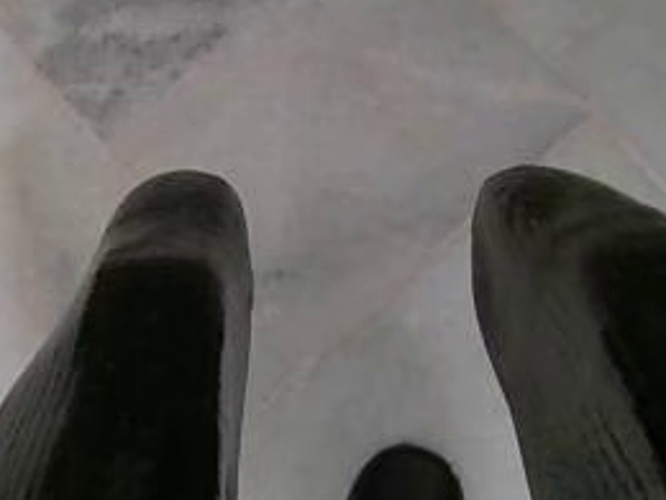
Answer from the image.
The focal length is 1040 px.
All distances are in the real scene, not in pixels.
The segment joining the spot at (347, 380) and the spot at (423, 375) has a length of 49 mm.
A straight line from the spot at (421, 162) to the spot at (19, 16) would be 312 mm long.
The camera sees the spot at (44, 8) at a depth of 728 mm.
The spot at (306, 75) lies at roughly 700 mm from the camera.
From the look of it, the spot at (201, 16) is 713 mm from the camera.
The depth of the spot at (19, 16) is 729 mm.
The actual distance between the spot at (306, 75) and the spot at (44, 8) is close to 202 mm.
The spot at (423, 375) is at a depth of 669 mm.
